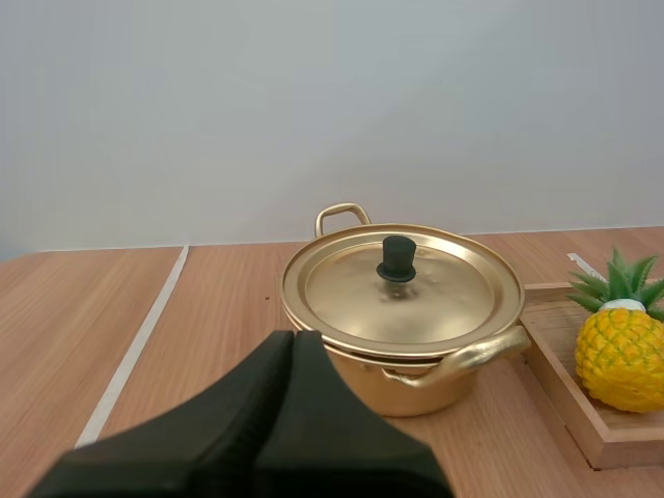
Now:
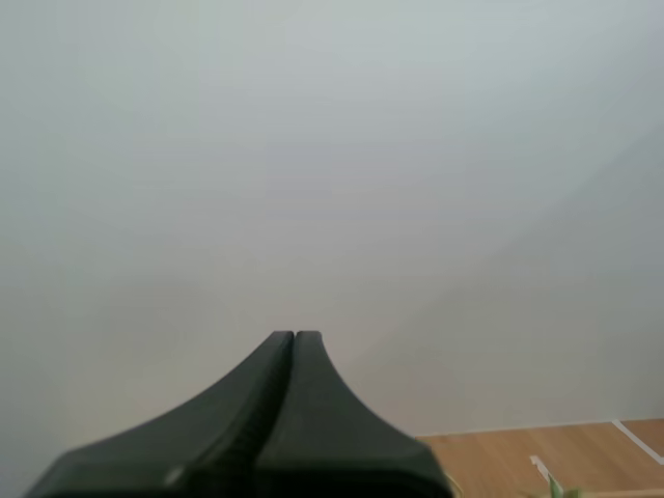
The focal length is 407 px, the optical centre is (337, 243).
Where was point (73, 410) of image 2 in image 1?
[9, 198]
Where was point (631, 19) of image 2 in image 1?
out of view
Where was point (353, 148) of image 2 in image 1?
out of view
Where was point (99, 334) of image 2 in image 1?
[16, 91]
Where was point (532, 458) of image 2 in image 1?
[570, 255]
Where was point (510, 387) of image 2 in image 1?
[551, 180]
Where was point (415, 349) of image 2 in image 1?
[439, 123]
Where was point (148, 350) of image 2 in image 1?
[90, 116]
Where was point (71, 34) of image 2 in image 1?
out of view
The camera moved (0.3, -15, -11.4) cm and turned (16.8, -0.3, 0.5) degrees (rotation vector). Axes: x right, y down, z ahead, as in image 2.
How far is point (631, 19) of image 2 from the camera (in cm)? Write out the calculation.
Same point in image 1: out of view, so can't triangulate
Estimated depth: about 50.0 cm
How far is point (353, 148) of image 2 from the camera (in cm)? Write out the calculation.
Same point in image 1: out of view, so can't triangulate
Estimated depth: about 51.0 cm
